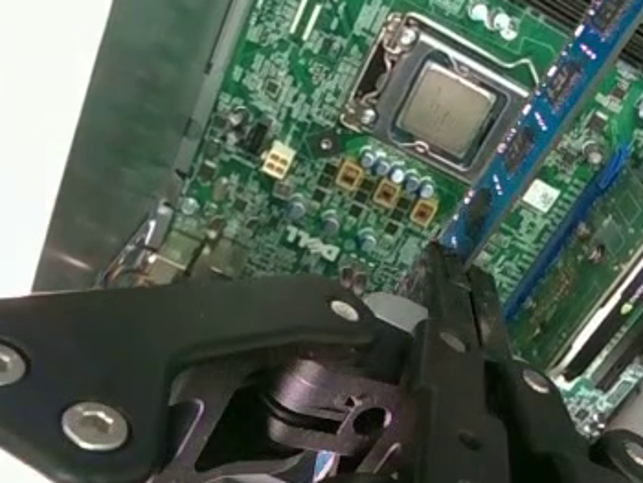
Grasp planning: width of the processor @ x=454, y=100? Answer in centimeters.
3.6 cm
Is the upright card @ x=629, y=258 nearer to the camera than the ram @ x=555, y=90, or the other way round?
the ram
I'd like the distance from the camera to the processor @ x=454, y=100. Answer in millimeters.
300 mm
